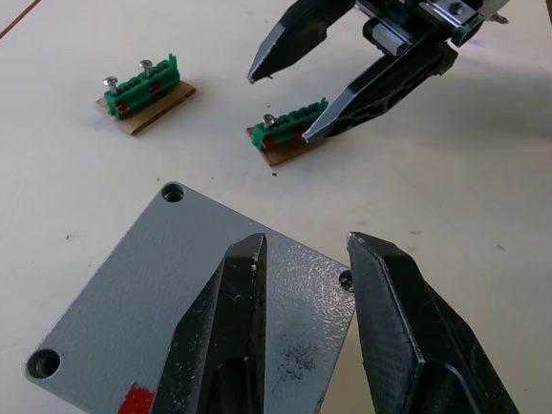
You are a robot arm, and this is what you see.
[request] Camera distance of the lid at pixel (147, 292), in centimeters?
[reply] 11.1
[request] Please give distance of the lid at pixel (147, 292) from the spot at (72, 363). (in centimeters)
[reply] 2.7
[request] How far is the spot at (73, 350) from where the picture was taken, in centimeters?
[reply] 10.0
